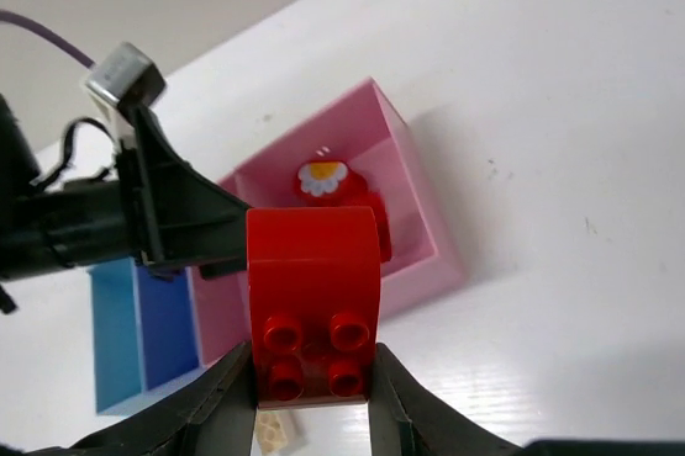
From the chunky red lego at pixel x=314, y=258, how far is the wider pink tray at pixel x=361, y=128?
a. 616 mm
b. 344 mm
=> b
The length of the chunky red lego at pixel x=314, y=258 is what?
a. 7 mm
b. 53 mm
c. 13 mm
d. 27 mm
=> b
